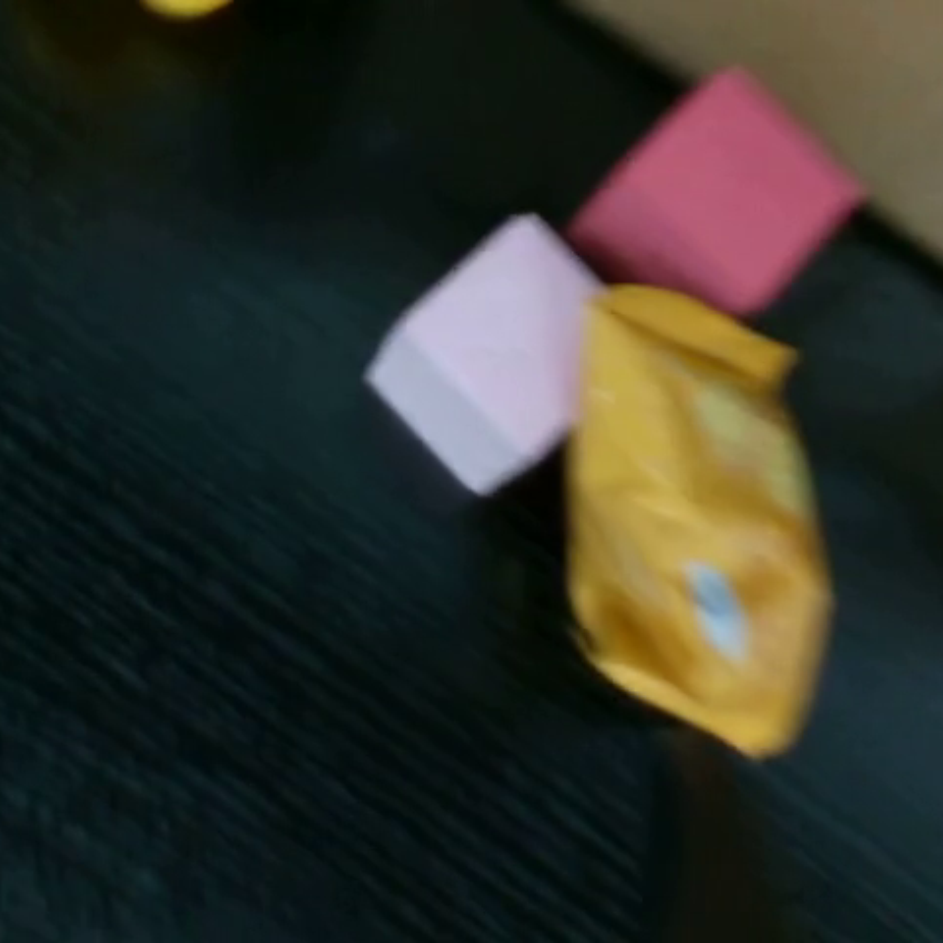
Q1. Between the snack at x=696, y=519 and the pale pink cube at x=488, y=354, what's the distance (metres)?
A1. 0.050 m

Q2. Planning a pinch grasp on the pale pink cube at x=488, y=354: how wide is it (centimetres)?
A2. 4.8 cm

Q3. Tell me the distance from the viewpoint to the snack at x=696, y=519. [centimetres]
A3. 21.9 cm

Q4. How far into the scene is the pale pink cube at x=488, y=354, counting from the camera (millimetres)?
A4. 229 mm

